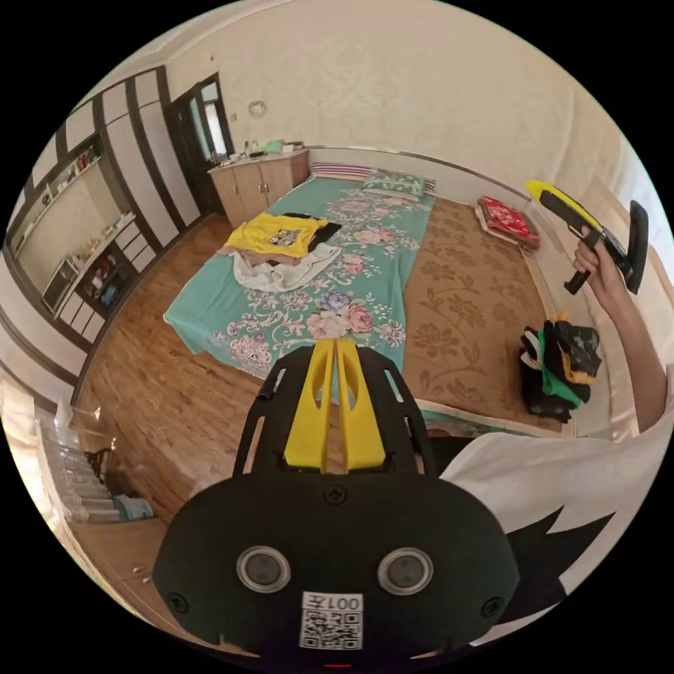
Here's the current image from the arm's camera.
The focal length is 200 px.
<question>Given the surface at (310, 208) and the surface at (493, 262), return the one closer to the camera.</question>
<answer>the surface at (493, 262)</answer>
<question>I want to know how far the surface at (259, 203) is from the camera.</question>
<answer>approx. 197.6 centimeters</answer>
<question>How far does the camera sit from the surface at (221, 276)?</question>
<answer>approx. 103.4 centimeters</answer>
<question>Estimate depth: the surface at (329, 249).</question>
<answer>approx. 112.1 centimeters</answer>
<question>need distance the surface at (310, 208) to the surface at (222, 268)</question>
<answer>approx. 89.0 centimeters</answer>
